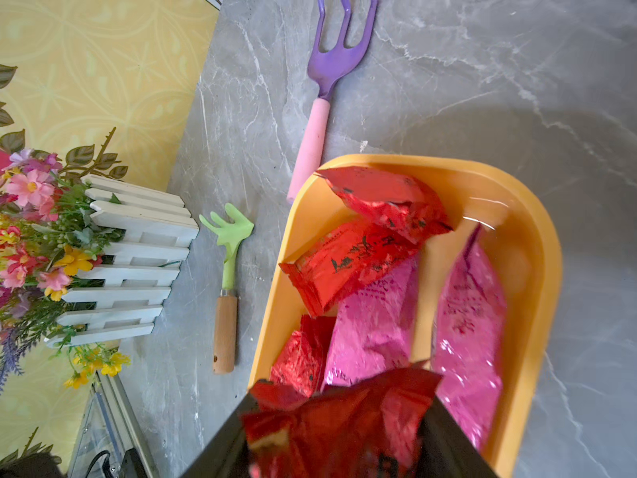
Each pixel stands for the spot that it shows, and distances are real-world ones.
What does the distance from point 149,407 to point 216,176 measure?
0.355 meters

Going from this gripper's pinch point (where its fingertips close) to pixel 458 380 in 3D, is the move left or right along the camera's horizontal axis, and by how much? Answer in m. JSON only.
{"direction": "right", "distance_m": 0.065}

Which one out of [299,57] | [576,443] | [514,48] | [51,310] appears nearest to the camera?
[576,443]

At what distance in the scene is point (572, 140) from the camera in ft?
0.519

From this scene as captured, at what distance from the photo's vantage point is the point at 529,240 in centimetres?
12.8

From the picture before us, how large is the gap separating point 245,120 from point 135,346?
0.412m

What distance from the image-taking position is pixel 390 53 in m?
0.248

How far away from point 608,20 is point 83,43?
607mm

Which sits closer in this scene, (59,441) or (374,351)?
(374,351)

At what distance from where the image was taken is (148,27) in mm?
464

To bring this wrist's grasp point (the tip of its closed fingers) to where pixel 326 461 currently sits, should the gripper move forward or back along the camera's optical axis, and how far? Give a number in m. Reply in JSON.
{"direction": "back", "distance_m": 0.029}

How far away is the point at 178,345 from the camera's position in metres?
0.409

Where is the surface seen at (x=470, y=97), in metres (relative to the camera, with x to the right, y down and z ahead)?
(0.117, -0.101, 0.199)

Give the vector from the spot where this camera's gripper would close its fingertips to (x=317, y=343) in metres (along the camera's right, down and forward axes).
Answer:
(-0.007, 0.026, 0.118)

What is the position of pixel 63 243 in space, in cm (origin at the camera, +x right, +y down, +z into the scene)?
(-28.4, 0.5, 32.0)

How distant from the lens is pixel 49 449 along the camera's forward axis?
22.64 inches

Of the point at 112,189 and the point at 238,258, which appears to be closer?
the point at 238,258

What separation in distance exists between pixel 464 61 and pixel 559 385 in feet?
0.721

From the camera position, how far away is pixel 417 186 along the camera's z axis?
14.9 centimetres

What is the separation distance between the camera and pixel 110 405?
520 millimetres

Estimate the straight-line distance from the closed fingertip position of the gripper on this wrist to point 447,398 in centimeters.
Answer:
7.8

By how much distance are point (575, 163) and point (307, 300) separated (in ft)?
0.609

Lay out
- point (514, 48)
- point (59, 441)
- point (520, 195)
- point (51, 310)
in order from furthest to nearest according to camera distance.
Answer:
point (59, 441), point (51, 310), point (514, 48), point (520, 195)

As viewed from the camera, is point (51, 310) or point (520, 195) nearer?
point (520, 195)

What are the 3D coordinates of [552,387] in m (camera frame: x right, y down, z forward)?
(0.138, 0.082, 0.150)

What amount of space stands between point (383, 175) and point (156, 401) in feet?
1.573

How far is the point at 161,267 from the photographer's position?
16.38 inches
